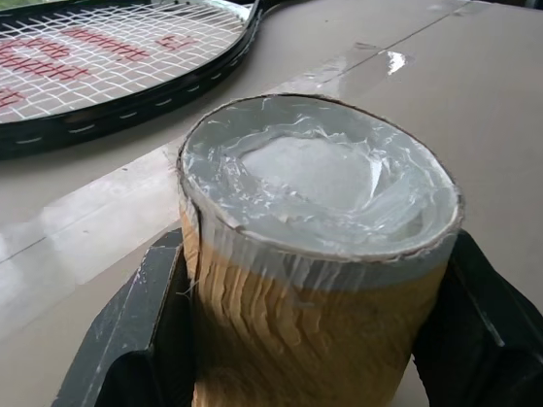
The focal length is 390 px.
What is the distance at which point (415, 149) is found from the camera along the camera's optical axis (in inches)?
3.13

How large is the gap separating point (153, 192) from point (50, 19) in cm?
32.3

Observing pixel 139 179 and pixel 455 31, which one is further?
pixel 455 31

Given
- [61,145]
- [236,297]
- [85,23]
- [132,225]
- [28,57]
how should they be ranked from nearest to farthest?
[236,297], [132,225], [61,145], [28,57], [85,23]

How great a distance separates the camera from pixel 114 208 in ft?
0.59

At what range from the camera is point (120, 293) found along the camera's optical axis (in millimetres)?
67

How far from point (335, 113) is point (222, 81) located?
0.23 metres

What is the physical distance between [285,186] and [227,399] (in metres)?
0.04

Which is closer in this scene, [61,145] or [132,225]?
[132,225]

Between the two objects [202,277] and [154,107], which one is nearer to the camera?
[202,277]

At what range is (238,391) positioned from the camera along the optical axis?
68 millimetres

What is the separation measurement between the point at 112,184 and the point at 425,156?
0.16 m

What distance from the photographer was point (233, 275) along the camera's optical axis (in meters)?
0.06

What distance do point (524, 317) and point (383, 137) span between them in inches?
1.68

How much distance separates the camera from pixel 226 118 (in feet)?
0.27

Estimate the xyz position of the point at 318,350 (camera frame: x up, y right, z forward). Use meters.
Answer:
(-0.023, 0.007, 0.060)

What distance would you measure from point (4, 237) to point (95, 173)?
0.06 meters

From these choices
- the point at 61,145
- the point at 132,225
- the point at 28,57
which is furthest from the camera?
the point at 28,57

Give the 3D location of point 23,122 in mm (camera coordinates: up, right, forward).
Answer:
(45, -137, 207)

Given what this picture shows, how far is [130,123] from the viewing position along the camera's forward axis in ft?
0.79

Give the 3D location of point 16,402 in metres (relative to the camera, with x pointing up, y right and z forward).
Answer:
(-0.060, -0.077, 0.111)

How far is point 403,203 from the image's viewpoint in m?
0.07

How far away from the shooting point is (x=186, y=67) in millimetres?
298
